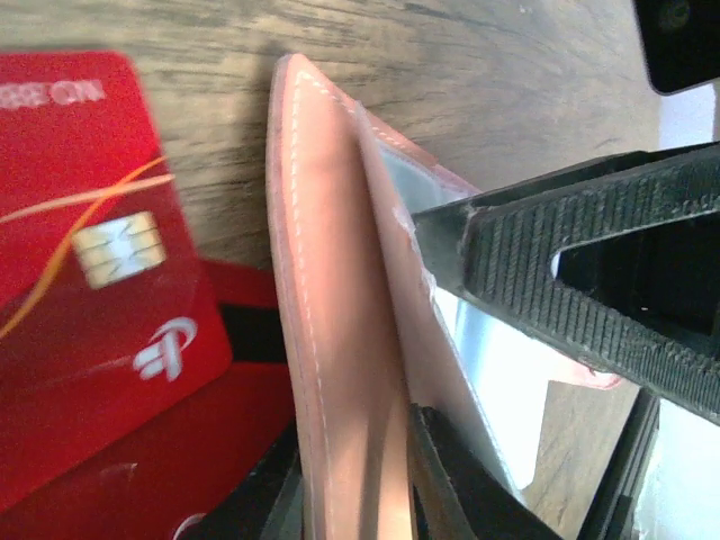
Input: In terms of depth, which comes first from the camera: the point at (298, 32) or the point at (584, 469)?
Output: The point at (298, 32).
Input: The point at (393, 269) or the point at (482, 356): which one is nearer the camera?
Output: The point at (393, 269).
Input: What's the length of the vector from the point at (584, 469) to the point at (586, 135)?
Output: 0.215m.
Input: depth check: the point at (590, 191) vs the point at (699, 257), which is farther
Output: The point at (699, 257).
Input: I'd like the distance from the camera to the point at (586, 135).
Output: 0.247m.
Input: Between the point at (393, 269) and the point at (699, 257), how far is it?
Output: 0.088m.
